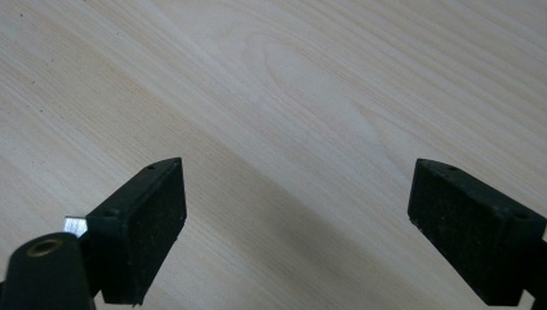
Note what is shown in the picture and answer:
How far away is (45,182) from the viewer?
0.516 feet

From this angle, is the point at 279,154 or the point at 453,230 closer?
the point at 453,230

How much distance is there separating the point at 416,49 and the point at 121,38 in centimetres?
19.1

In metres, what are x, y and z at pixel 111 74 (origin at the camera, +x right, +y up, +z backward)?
(-0.100, 0.050, -0.173)

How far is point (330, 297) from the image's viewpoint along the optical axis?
0.483ft

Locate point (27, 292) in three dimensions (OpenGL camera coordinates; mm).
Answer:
(-43, -24, -49)

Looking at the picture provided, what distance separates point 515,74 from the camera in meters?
0.180

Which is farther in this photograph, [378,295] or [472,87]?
[472,87]

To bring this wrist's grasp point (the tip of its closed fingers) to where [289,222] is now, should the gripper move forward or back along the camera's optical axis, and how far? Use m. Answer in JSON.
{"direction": "forward", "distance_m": 0.043}

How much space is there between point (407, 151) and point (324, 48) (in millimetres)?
83

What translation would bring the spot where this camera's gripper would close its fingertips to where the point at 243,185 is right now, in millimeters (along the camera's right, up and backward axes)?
(-26, -11, -47)

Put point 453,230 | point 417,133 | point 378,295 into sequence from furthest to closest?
point 417,133, point 378,295, point 453,230

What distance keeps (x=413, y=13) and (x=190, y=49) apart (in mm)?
151

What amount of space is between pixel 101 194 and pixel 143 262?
108 mm

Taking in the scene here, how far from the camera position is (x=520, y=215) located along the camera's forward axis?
0.064 m

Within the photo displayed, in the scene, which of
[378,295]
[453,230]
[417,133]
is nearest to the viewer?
[453,230]

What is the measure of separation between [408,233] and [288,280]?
0.235 feet

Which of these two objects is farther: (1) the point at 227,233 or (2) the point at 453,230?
(1) the point at 227,233

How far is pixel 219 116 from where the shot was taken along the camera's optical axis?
168mm

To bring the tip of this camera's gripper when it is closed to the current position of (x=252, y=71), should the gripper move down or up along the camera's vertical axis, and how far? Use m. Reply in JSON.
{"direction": "up", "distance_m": 0.059}

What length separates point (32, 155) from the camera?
16.1cm

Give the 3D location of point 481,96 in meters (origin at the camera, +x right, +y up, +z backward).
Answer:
(0.132, 0.037, -0.176)

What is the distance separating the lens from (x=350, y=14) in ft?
0.613

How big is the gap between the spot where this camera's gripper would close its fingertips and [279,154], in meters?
0.052

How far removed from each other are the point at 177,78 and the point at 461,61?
0.598ft

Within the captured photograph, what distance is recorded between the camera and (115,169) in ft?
0.524

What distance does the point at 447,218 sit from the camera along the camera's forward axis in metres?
0.080
